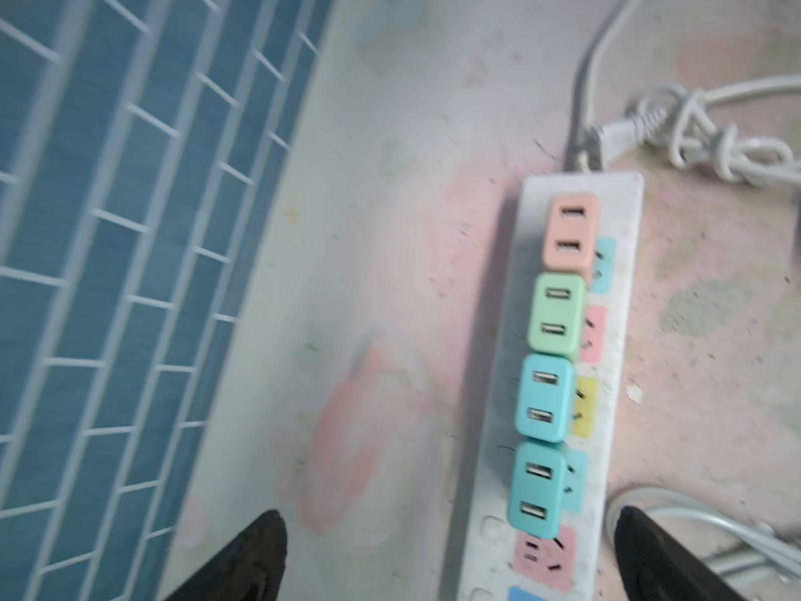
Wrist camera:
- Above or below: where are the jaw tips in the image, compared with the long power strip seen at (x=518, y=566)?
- The jaw tips appear above the long power strip seen at (x=518, y=566) in the image.
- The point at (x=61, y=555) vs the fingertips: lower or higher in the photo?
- The point at (x=61, y=555) is lower in the photo.
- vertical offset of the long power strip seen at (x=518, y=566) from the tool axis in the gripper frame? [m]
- Shift 0.131 metres down.
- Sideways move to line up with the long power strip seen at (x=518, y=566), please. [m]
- Best guess: 0.043 metres right.
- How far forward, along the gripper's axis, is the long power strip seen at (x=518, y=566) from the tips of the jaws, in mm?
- Something like 59 millimetres.
